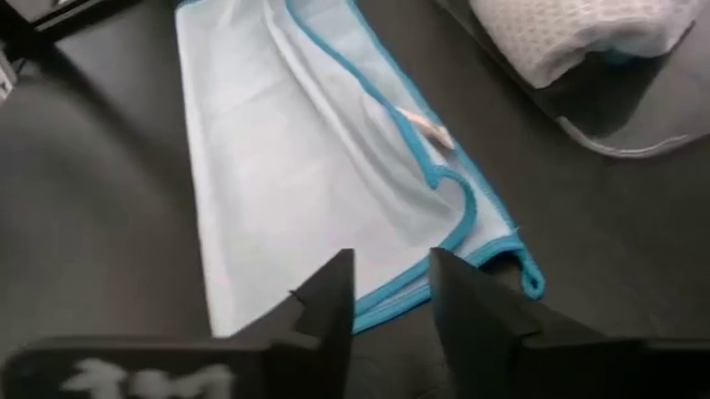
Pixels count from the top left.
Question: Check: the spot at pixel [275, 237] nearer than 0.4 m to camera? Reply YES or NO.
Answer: YES

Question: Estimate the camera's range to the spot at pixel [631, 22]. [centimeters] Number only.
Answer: 16.7

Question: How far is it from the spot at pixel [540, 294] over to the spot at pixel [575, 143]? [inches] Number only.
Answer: 3.4

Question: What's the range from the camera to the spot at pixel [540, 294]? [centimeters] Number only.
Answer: 15.3

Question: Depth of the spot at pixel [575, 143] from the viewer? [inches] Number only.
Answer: 7.4

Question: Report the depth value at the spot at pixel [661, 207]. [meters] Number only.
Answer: 0.158

